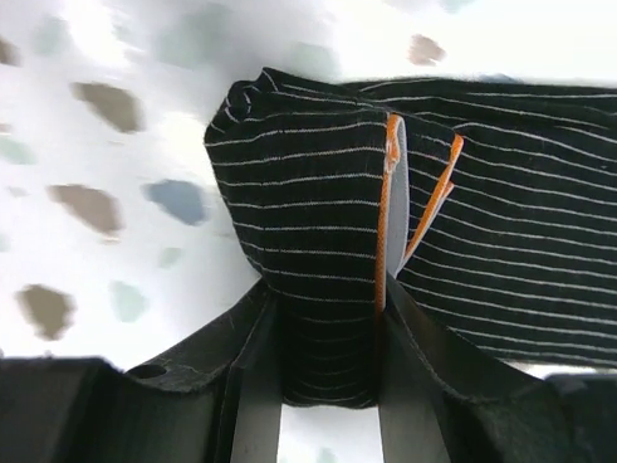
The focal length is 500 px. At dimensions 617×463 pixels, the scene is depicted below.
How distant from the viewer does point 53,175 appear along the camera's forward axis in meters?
0.144

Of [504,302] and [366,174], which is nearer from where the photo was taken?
[366,174]

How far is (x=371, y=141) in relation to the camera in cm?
10.2

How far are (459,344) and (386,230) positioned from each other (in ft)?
0.098

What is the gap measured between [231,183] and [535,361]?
0.119 metres

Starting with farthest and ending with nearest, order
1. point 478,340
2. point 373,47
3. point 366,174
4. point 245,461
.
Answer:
point 478,340
point 373,47
point 366,174
point 245,461

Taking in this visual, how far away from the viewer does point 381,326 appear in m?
0.115

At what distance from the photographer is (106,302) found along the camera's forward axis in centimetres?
15.9

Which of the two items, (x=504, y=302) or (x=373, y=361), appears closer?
(x=373, y=361)

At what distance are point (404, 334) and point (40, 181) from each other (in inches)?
4.44

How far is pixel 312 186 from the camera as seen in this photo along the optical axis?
4.16 inches

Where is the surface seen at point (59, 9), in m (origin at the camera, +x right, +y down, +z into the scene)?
(-0.064, -0.058, 0.129)

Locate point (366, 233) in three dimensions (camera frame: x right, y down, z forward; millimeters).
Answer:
(13, 0, 107)

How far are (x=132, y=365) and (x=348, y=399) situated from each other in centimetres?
7.9

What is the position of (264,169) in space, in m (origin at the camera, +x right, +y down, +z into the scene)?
(-0.010, -0.014, 0.109)

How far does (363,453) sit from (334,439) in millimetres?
13

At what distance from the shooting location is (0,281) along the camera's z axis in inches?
6.10

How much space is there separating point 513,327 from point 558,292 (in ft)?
0.059

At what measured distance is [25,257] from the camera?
0.500 ft

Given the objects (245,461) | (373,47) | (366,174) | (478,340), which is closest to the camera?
(245,461)

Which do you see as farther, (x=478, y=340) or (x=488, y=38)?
(x=478, y=340)

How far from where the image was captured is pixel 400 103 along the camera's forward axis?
0.139 m

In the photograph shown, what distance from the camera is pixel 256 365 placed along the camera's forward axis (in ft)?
0.272
